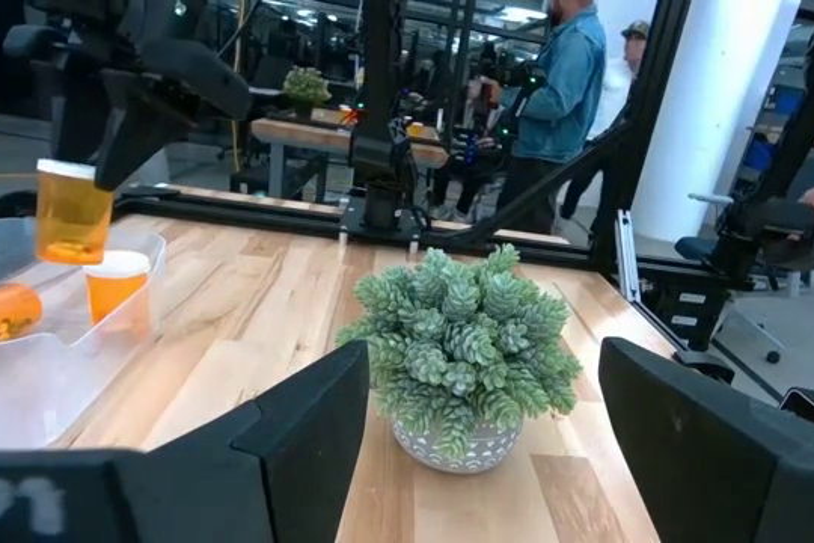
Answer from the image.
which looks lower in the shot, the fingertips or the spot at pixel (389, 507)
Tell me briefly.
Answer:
The spot at pixel (389, 507) is lower in the shot.
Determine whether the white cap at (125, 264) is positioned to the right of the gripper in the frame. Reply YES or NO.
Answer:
NO
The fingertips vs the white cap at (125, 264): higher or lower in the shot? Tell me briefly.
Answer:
In the shot, the fingertips appear lower than the white cap at (125, 264).
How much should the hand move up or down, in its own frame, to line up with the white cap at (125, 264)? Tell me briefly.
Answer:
Shift 6.6 cm down.
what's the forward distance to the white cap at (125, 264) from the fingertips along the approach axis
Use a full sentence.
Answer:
The forward distance from the fingertips along the tool axis to the white cap at (125, 264) is 26.4 cm.
